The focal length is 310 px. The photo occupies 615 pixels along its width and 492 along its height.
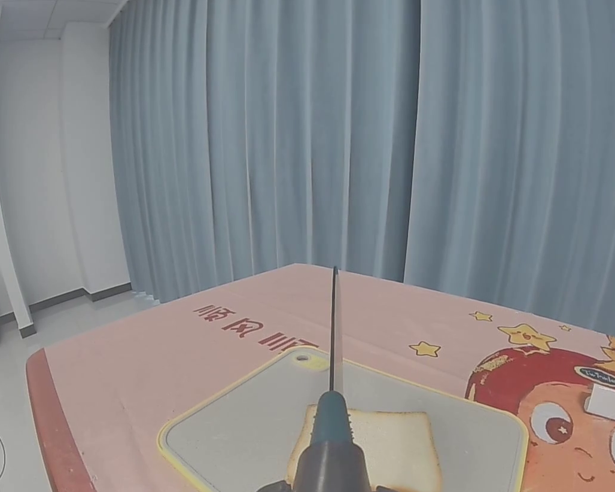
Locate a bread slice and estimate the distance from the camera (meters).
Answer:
(383, 452), 0.172 meters

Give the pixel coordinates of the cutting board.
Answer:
[228,432]

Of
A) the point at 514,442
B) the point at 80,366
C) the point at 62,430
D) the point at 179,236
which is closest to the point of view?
the point at 514,442

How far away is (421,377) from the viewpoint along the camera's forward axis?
27.9 centimetres

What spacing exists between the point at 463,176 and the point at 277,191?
0.815 metres

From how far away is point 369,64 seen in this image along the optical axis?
1077 mm

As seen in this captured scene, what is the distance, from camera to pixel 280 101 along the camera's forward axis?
1377 millimetres

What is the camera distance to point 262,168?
1.536m

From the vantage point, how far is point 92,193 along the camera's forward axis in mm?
2829

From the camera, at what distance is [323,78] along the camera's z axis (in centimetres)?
122.4

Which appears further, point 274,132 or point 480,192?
point 274,132

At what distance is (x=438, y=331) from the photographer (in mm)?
379

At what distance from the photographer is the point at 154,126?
2194 mm

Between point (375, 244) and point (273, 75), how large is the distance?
2.920 ft

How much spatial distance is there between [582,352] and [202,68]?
207.2 cm

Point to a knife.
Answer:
[334, 351]

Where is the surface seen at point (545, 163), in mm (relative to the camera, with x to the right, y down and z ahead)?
(666, -277, 765)

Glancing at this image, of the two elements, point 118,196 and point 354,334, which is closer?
point 354,334

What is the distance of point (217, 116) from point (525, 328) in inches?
68.70

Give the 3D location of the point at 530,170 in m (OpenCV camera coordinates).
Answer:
(0.658, -0.263, 0.824)

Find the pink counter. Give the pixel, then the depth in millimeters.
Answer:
(154, 363), 322 millimeters
